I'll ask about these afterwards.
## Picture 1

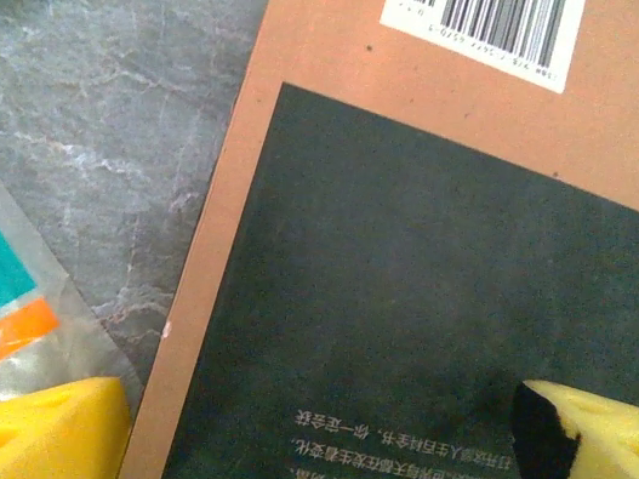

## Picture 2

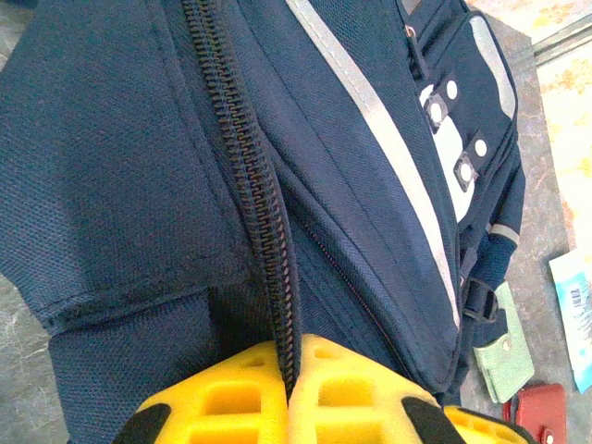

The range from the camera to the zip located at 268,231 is 76 millimeters.
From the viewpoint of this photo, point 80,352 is 79 millimeters away.
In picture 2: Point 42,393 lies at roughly 178 millimeters from the camera.
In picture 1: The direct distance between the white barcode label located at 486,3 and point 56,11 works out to 90 millimeters.
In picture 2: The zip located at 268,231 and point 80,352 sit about 49 millimeters from each other.
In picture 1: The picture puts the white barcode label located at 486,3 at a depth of 104 millimeters.
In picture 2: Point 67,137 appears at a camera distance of 79 millimeters.
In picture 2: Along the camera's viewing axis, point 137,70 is 82 millimeters out.
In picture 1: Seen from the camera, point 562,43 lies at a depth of 108 millimeters.
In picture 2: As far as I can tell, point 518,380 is 370 millimeters from the camera.
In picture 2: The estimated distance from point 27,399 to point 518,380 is 418 millimeters.
